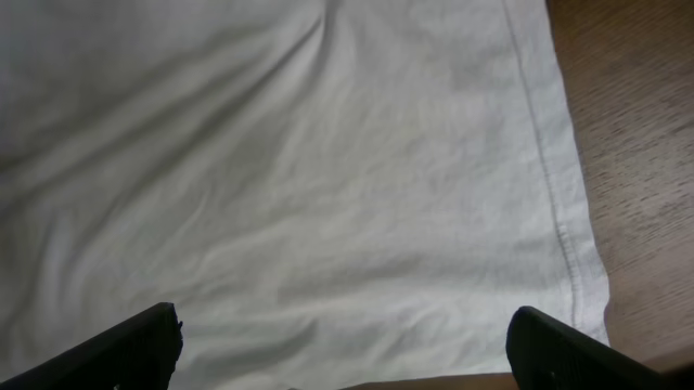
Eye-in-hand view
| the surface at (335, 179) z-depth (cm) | 23.5 |
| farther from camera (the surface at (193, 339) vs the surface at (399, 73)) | surface at (193, 339) |
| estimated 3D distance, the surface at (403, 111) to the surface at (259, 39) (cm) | 9.9 |
